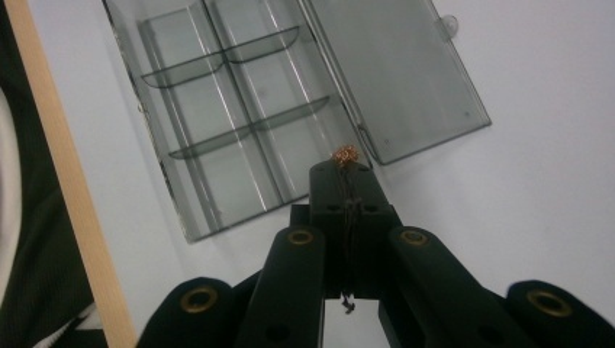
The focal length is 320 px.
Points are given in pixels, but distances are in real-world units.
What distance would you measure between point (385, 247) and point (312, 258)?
0.068 feet

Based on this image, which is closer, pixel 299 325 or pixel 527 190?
pixel 299 325

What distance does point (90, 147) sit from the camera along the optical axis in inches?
9.04

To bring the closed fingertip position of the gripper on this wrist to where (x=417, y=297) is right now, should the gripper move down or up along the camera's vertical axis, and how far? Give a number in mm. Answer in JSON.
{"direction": "down", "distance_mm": 17}

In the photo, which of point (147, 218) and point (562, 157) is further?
point (562, 157)

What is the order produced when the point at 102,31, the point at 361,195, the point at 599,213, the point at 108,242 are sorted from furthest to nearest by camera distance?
the point at 599,213
the point at 102,31
the point at 108,242
the point at 361,195

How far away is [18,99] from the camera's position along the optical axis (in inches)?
10.24

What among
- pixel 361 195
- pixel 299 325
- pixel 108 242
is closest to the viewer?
pixel 299 325

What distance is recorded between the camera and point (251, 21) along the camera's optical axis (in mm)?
255

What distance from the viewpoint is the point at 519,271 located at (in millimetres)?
249

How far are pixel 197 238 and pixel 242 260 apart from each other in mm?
36

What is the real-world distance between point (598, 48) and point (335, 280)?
0.360 m

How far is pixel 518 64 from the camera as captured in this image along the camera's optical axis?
10.89 inches

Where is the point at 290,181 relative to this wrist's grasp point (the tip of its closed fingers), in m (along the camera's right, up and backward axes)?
(-0.021, 0.000, -0.126)

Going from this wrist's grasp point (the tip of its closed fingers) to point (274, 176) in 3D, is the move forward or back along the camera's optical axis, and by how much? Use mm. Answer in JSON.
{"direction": "forward", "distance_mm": 126}

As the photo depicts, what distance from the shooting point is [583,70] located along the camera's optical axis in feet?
0.927

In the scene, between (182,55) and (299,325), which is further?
(182,55)

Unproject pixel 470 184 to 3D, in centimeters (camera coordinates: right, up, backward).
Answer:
(13.3, -0.9, -25.5)

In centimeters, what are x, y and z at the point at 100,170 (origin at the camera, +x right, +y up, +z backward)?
(-15.0, 0.2, -22.8)

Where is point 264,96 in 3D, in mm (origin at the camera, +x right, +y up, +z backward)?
(-33, 60, -247)

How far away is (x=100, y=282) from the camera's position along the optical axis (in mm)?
217

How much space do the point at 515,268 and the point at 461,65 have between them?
0.568ft

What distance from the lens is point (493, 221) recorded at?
25.3cm

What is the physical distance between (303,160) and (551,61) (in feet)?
0.796

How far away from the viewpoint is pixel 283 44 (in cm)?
25.2

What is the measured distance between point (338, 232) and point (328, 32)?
225 mm

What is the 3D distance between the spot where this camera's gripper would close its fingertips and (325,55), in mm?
131
